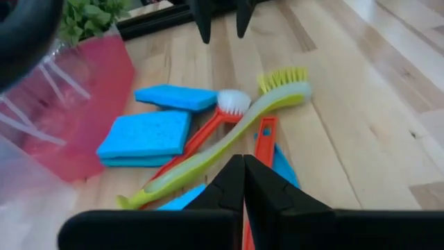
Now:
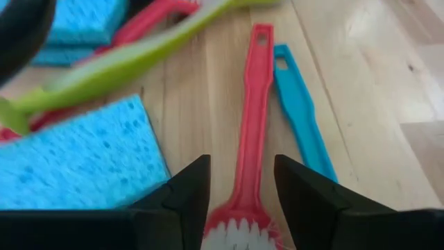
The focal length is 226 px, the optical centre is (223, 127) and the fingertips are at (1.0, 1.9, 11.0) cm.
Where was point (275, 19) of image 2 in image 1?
[299, 113]
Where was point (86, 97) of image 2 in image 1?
[170, 192]
